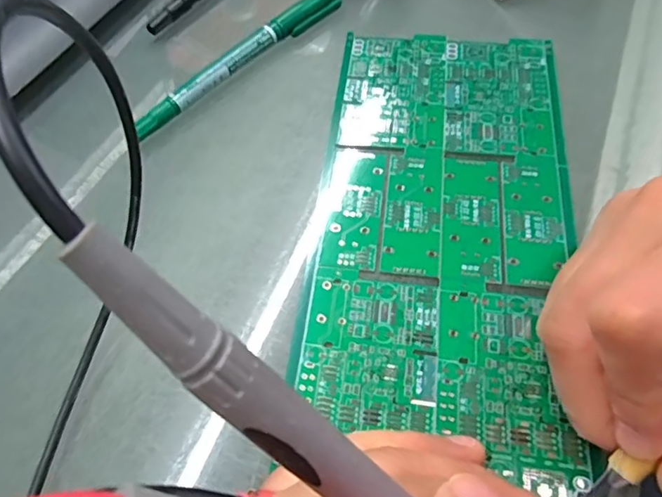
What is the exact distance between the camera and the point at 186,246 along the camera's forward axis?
0.708 feet

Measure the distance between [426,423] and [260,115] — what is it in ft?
0.517

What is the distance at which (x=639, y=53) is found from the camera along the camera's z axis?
0.274 meters

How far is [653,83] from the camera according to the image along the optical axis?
266 millimetres

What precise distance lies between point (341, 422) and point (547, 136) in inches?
6.04

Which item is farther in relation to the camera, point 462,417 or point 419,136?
point 419,136

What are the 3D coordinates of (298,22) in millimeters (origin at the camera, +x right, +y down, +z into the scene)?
(-17, -118, 287)

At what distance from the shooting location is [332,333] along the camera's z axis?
0.636 feet

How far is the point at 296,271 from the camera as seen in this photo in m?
0.209

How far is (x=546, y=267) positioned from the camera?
0.679 feet

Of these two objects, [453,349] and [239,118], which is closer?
[453,349]

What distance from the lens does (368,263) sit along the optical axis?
0.689ft

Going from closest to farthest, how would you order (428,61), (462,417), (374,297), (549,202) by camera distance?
(462,417) → (374,297) → (549,202) → (428,61)

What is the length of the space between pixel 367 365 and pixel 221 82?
158 millimetres

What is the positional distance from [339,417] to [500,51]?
19.7 cm

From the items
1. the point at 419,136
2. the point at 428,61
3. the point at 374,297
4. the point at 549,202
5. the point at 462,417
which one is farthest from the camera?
the point at 428,61

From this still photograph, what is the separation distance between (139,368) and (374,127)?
5.61 inches

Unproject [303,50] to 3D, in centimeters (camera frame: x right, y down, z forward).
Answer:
(-1.4, -10.1, 28.1)

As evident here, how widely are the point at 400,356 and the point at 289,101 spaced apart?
0.452 feet

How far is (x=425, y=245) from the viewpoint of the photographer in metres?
0.213

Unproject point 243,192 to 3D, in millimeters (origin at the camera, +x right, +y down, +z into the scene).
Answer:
(-37, -24, 230)

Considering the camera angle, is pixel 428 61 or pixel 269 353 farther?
pixel 428 61

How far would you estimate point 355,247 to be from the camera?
214 mm
